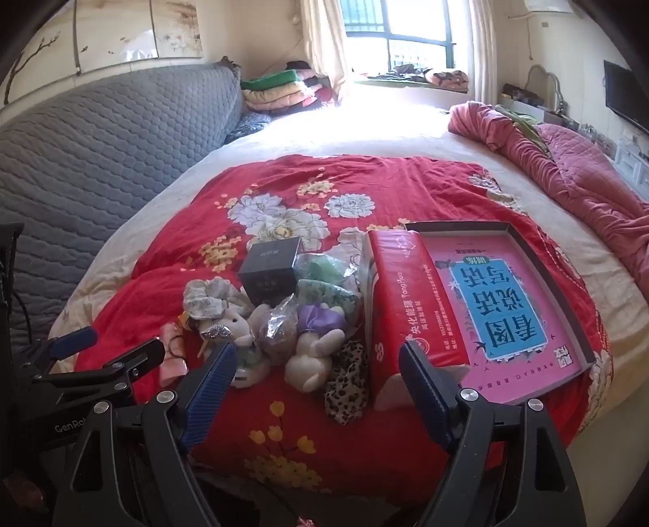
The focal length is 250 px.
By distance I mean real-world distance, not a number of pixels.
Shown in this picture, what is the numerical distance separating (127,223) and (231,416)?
0.704 metres

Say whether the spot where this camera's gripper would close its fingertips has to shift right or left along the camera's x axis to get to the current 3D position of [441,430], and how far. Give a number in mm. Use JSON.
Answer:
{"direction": "right", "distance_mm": 42}

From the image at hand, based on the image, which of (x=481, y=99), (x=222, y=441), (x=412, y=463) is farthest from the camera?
(x=481, y=99)

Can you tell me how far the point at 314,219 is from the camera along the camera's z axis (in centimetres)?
47.9

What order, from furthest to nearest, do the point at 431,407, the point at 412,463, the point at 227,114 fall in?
the point at 227,114
the point at 412,463
the point at 431,407

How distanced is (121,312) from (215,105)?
1.364 metres

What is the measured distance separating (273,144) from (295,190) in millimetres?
518

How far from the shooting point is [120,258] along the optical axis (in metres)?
0.465

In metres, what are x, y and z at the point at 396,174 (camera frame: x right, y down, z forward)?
(0.203, -0.273, 0.600)

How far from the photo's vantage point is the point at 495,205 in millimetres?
427

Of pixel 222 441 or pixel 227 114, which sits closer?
pixel 222 441

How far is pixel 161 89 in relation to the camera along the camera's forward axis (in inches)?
28.07

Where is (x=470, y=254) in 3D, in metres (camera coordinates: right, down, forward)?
(0.246, -0.037, 0.356)

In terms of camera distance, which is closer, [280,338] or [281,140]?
[280,338]

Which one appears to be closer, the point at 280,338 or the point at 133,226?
the point at 280,338

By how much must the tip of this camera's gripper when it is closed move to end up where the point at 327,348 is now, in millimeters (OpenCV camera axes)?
(6, 30, 102)

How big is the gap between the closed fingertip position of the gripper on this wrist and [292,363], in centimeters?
12.1

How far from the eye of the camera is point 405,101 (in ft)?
7.312

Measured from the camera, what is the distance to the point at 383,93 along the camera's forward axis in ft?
7.218

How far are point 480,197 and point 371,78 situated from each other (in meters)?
2.781

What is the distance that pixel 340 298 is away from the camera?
278mm

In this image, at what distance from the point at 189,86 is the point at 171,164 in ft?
1.780

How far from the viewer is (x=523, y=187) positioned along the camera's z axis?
0.541m

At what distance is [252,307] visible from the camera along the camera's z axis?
1.080 ft

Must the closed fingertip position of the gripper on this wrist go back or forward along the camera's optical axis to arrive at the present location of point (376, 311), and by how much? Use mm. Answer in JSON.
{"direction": "forward", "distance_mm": 89}

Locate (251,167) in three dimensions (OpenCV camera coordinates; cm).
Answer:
(-20.9, -33.8, 69.8)

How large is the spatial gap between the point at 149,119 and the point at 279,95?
3.869ft
